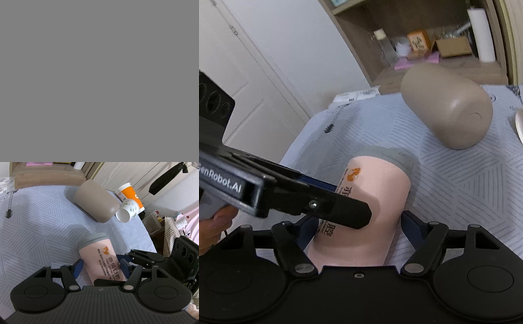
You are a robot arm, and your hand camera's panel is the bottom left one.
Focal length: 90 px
How far from the camera would you say the orange cup at (132, 194) is?
(a) 52 cm
(b) 33 cm
b
What depth does the camera see the spot at (164, 241) at?
(a) 62 cm
(b) 102 cm
a
Kindly provide the distance between the spot at (164, 241) and the patterned counter at (37, 224).
(a) 719 cm
(b) 80 cm
(c) 167 cm
(d) 346 cm
b
